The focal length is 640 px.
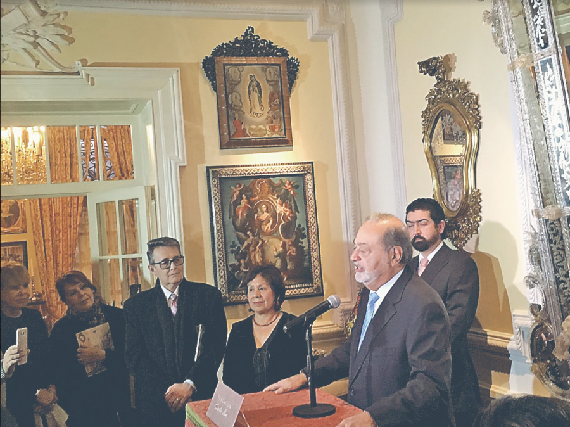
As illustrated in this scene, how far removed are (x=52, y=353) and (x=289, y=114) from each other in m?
2.40

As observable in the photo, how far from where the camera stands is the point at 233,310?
4754 mm

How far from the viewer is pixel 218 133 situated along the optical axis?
4.80 metres

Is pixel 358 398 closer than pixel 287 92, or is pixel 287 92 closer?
pixel 358 398

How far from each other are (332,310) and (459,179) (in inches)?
60.1

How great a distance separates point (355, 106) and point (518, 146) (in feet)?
5.89

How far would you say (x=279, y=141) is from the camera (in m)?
4.91

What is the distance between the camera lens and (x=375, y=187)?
16.6ft

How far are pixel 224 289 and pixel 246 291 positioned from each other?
16 cm

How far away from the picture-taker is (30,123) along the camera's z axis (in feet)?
15.3

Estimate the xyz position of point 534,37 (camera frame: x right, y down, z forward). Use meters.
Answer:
(1.23, -0.87, 3.15)

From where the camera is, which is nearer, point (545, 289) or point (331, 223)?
point (545, 289)

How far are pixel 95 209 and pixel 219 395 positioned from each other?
2862mm

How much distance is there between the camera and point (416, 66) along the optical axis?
4.50 m

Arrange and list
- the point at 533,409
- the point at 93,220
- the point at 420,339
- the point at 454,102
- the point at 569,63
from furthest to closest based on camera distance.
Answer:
1. the point at 93,220
2. the point at 454,102
3. the point at 569,63
4. the point at 420,339
5. the point at 533,409

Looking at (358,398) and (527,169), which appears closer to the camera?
(358,398)

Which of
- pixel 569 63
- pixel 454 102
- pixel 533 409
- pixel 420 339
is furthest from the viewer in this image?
pixel 454 102

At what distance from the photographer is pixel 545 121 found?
3.15 metres

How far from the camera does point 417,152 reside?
179 inches

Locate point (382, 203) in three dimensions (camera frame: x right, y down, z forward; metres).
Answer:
(0.76, -0.08, 5.01)

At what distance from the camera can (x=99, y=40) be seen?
4.58m

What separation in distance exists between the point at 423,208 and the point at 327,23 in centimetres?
198

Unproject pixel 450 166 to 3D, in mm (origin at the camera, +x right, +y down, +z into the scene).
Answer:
(1075, -306, 4148)
